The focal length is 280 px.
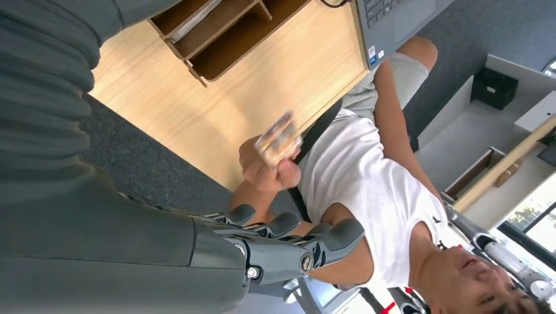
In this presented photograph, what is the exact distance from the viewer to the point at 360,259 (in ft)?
2.06

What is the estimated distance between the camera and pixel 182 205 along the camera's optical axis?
5.516 feet

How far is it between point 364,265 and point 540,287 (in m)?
1.35

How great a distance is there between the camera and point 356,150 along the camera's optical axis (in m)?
0.78

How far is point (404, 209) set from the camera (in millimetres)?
697

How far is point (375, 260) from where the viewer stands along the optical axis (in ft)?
2.11

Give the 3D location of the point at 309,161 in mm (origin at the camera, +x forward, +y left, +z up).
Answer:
(792, -91, -4)

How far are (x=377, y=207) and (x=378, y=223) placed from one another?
0.125ft

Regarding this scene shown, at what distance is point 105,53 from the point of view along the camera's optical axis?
35.2cm

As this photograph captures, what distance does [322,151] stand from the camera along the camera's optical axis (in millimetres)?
788

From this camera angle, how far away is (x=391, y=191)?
0.71m

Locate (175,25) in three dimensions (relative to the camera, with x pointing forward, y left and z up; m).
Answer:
(0.279, 0.101, 0.135)

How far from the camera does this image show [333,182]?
29.19 inches

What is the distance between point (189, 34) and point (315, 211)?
0.56 metres

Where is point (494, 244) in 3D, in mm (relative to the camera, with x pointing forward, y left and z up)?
(1486, -1157, -448)
